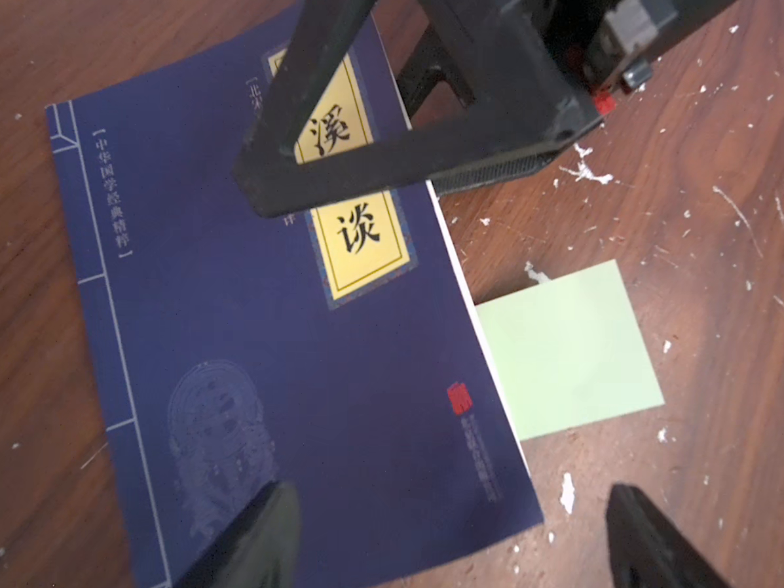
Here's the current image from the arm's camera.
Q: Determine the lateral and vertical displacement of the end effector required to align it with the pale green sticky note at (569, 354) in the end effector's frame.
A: right: 4.9 centimeters, down: 3.9 centimeters
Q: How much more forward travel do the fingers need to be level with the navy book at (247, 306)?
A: approximately 6.6 centimeters
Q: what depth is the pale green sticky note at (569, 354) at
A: approximately 18.5 centimeters
